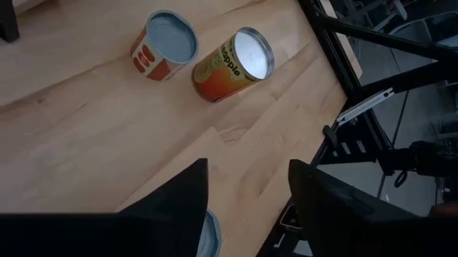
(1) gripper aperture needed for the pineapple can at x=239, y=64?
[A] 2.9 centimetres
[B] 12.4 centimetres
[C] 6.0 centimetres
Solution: C
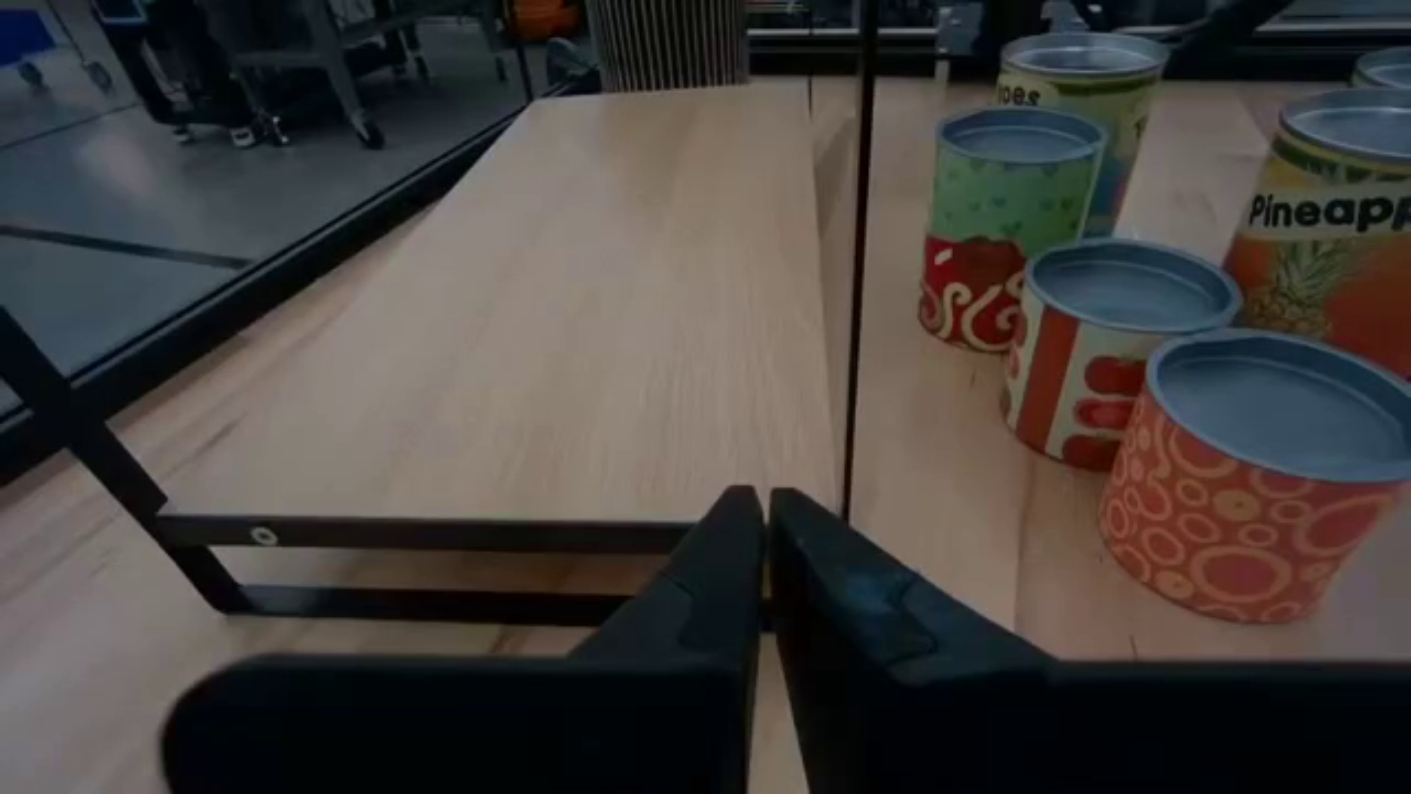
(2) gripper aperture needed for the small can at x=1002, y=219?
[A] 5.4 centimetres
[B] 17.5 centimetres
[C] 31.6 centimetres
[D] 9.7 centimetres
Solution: A
